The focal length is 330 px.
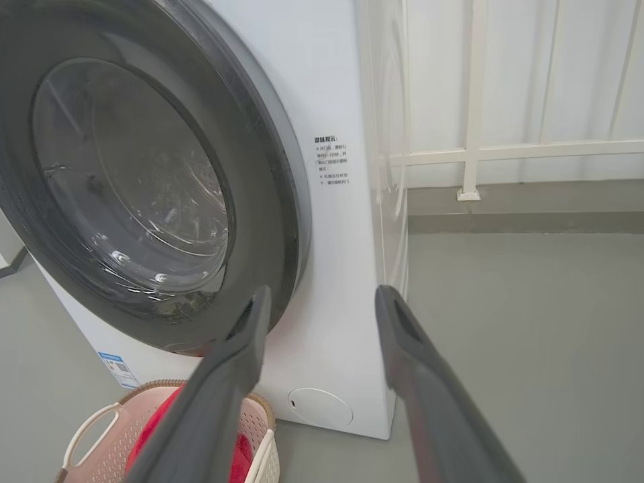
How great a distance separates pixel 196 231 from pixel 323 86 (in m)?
0.27

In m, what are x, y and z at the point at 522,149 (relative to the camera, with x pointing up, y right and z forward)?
(0.277, 0.606, 1.009)

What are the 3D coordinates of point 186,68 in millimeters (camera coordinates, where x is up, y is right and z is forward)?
(142, -110, 263)

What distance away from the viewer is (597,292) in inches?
29.47

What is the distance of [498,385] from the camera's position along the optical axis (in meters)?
0.57

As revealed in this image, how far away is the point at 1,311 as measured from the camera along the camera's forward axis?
1093 mm

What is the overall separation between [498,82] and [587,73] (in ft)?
0.72

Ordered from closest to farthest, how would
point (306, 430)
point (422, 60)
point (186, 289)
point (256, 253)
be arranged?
1. point (256, 253)
2. point (186, 289)
3. point (306, 430)
4. point (422, 60)

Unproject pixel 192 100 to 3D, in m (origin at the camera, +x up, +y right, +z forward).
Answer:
(0.122, -0.113, 0.282)

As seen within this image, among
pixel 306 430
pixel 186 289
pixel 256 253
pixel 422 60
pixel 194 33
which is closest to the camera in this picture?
pixel 194 33

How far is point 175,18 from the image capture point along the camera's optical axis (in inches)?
9.56

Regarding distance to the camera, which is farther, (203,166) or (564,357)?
(564,357)

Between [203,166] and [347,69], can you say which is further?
[203,166]

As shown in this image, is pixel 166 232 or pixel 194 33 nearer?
pixel 194 33

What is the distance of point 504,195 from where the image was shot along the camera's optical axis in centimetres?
110.2

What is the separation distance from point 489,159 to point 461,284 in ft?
1.44

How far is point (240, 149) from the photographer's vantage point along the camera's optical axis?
0.28 meters

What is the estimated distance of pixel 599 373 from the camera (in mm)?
562

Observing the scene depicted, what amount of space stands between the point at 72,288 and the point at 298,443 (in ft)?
1.39

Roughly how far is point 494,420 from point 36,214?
0.74 meters

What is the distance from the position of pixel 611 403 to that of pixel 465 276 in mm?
405

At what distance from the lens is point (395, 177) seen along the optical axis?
464 mm

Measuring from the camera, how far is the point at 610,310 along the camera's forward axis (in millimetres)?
692
